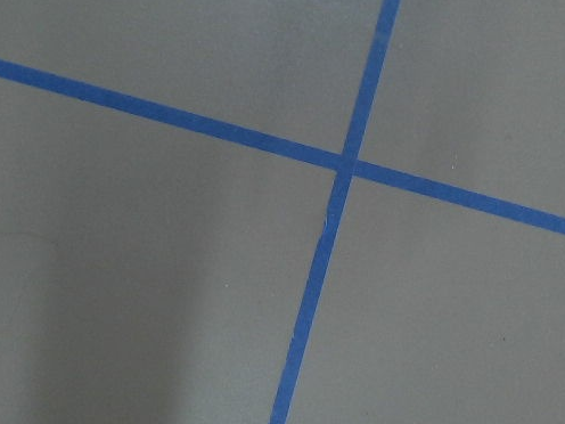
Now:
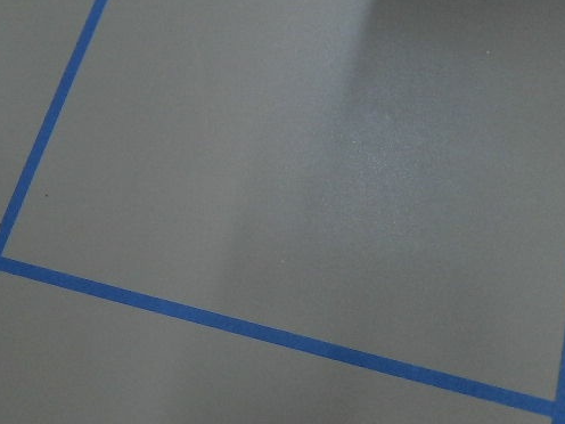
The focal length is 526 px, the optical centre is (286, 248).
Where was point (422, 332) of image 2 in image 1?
[206, 78]
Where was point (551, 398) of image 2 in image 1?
[339, 151]
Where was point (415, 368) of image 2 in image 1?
[197, 118]
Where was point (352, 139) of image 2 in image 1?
out of view
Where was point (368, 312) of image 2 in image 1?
[147, 54]
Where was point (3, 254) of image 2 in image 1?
out of view
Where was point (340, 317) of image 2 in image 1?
[114, 58]
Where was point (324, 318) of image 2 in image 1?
[95, 59]
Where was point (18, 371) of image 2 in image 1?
out of view
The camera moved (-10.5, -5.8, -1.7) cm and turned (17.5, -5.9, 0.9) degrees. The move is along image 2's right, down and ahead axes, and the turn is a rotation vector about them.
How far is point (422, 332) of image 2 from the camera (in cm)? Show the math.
Same point in image 1: (206, 78)
Lens distortion: small
Without the rotation = (206, 78) rotated by (-17.5, 5.9, -0.9) degrees = (262, 246)
Shift in x = 262 - 422 = -160 px
Pixels from centre = 262 - 286 = -24 px
Depth = (focal length * move right - pixels from centre * move ahead) / shift = (526 * (-10.5) - (-24) * (-1.7)) / (-160) = (-5523 - 40.8) / (-160) = -5563.8 / (-160) = 34.8 cm
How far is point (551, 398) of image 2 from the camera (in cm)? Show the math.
Same point in image 1: (339, 151)
Lens distortion: small
Without the rotation = (339, 151) rotated by (-17.5, 5.9, -0.9) degrees = (394, 312)
Shift in x = 394 - 551 = -157 px
Pixels from centre = 394 - 286 = 108 px
Depth = (focal length * move right - pixels from centre * move ahead) / shift = (526 * (-10.5) - 108 * (-1.7)) / (-157) = (-5523 - (-183.6)) / (-157) = -5339.4 / (-157) = 34.0 cm
